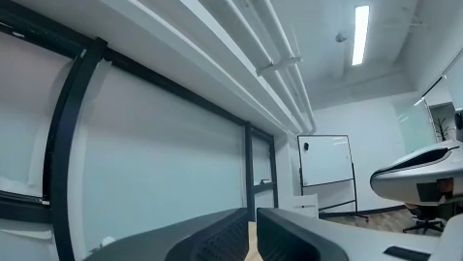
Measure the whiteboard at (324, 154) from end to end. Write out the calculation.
Actual size ≈ 82.9 cm
Opposite edges: (323, 136), (328, 183)
Size in pixels = √((328 − 323)² + (183 − 136)²) = 47 px
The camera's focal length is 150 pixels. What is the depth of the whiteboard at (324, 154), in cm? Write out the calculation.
Depth = focal length × actual size / size in pixels = 150 × 82.9 / 47 = 264.6 cm
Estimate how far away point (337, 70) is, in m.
2.847
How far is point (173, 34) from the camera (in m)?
0.686
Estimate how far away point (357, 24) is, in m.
1.373
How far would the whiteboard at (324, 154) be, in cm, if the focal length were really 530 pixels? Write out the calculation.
Depth = focal length × actual size / size in pixels = 530 × 82.9 / 47 = 934.8 cm
